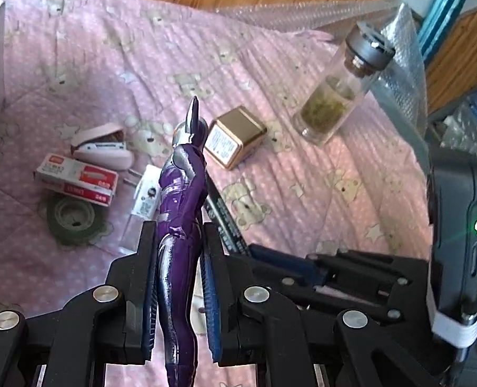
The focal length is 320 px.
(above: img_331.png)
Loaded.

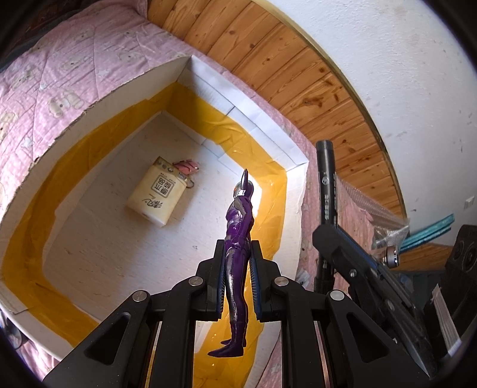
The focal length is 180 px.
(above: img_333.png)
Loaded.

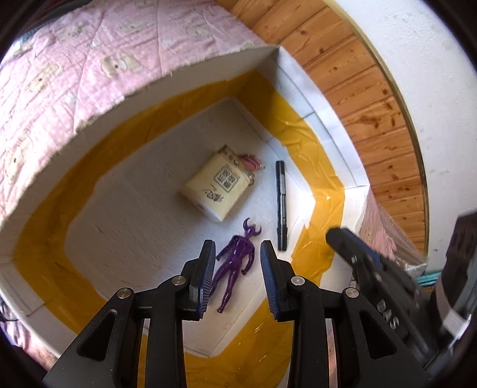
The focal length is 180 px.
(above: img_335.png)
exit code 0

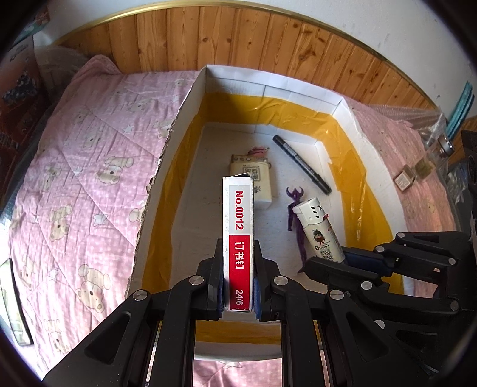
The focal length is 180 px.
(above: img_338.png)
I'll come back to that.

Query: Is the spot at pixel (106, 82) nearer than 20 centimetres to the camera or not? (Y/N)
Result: N
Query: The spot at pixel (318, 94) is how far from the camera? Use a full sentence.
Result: By my estimate, the spot at pixel (318, 94) is 23.0 centimetres from the camera.
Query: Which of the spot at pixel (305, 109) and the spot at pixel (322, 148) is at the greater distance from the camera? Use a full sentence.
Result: Of the spot at pixel (305, 109) and the spot at pixel (322, 148), the more distant from the viewpoint is the spot at pixel (322, 148).
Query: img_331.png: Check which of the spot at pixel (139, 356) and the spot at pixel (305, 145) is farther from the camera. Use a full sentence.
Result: As for the spot at pixel (139, 356) and the spot at pixel (305, 145), the farther away is the spot at pixel (305, 145).
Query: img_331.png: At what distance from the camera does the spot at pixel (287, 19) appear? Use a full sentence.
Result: Relative to the camera, the spot at pixel (287, 19) sits at a depth of 67.0 centimetres.
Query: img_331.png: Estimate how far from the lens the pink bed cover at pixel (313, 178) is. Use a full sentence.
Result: The estimated depth of the pink bed cover at pixel (313, 178) from the camera is 42.5 centimetres.
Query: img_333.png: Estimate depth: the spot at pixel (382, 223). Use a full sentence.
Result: The spot at pixel (382, 223) lies at roughly 71.3 centimetres from the camera.
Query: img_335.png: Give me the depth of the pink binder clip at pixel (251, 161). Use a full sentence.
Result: Relative to the camera, the pink binder clip at pixel (251, 161) sits at a depth of 24.9 centimetres.
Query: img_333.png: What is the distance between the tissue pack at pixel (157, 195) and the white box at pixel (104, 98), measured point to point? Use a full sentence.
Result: The direct distance between the tissue pack at pixel (157, 195) and the white box at pixel (104, 98) works out to 12.8 centimetres.
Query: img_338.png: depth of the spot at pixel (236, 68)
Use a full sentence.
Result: The range from the camera to the spot at pixel (236, 68) is 21.2 centimetres.
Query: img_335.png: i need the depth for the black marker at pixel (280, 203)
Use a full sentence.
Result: The black marker at pixel (280, 203) lies at roughly 26.0 centimetres from the camera.
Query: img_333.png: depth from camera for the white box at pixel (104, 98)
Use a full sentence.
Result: The range from the camera to the white box at pixel (104, 98) is 9.5 centimetres.
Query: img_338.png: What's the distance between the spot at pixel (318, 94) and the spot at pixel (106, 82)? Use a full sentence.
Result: Going straight from the spot at pixel (318, 94) to the spot at pixel (106, 82) covers 55.8 centimetres.
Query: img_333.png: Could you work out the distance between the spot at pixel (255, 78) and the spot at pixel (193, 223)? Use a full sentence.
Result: The straight-line distance between the spot at pixel (255, 78) and the spot at pixel (193, 223) is 42.9 centimetres.
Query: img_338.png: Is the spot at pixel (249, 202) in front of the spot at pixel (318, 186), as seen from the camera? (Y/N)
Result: Y
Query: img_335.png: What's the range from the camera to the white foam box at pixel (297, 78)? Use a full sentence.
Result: The range from the camera to the white foam box at pixel (297, 78) is 17.2 centimetres.
